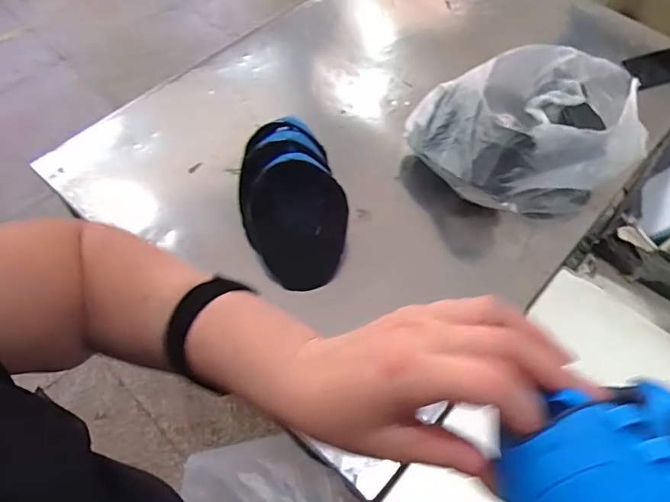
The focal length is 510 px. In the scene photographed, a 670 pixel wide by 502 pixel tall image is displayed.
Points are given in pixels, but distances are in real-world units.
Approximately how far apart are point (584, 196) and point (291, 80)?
0.588 metres

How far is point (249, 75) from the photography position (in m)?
1.049

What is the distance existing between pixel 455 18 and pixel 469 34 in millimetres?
76

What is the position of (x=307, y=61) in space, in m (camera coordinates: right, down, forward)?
(-0.057, -0.389, 1.052)

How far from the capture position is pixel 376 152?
1029 mm

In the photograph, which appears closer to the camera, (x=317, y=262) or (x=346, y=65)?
(x=317, y=262)

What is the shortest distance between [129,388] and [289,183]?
97.7 centimetres

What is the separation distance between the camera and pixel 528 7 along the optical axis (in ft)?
4.021

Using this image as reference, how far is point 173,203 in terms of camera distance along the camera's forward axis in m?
0.925

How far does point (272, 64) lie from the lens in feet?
3.460

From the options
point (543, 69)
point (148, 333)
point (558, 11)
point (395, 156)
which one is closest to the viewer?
point (148, 333)

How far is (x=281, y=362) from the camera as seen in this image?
29.4 centimetres

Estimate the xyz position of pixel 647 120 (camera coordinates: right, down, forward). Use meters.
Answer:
(0.617, -0.258, 1.011)

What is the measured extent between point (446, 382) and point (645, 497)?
0.082 meters

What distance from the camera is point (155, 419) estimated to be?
137.4 centimetres

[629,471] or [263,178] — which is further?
[263,178]

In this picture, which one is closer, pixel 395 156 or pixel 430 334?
pixel 430 334

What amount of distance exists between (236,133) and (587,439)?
2.636 ft

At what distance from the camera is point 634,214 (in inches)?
29.88

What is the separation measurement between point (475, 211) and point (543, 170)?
0.485 feet

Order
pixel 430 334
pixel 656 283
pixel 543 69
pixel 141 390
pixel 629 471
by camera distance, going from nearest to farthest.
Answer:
1. pixel 629 471
2. pixel 430 334
3. pixel 656 283
4. pixel 543 69
5. pixel 141 390

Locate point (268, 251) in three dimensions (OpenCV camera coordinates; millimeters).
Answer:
(-106, 1, 816)

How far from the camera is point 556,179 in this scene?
30.09 inches
